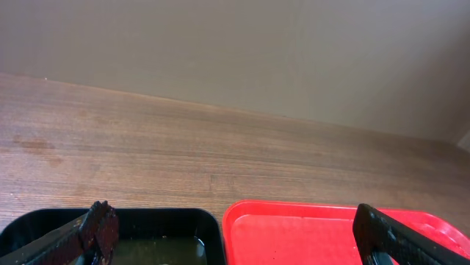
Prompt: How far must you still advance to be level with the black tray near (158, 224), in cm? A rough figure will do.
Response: 12 cm

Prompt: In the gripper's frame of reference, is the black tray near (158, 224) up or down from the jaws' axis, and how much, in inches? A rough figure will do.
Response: down 5 in

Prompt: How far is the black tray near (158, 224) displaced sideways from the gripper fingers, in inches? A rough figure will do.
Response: left 3 in

